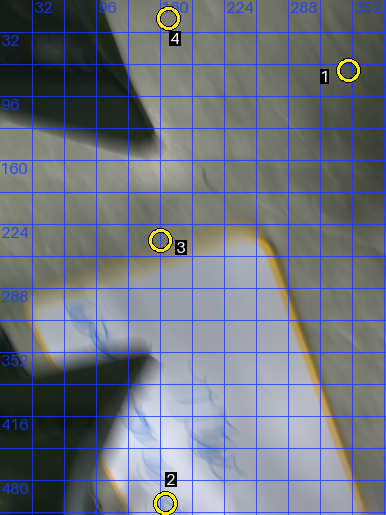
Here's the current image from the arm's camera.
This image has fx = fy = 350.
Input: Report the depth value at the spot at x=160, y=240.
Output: The camera depth at the spot at x=160, y=240 is 30.3 cm.
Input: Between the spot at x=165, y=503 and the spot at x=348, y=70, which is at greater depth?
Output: Given the spot at x=165, y=503 and the spot at x=348, y=70, the farther one from the lens is the spot at x=165, y=503.
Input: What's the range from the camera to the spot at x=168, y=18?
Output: Seen from the camera, the spot at x=168, y=18 lies at a depth of 24.9 cm.
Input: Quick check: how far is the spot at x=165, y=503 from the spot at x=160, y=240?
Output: The distance of the spot at x=165, y=503 from the spot at x=160, y=240 is about 31.6 cm.
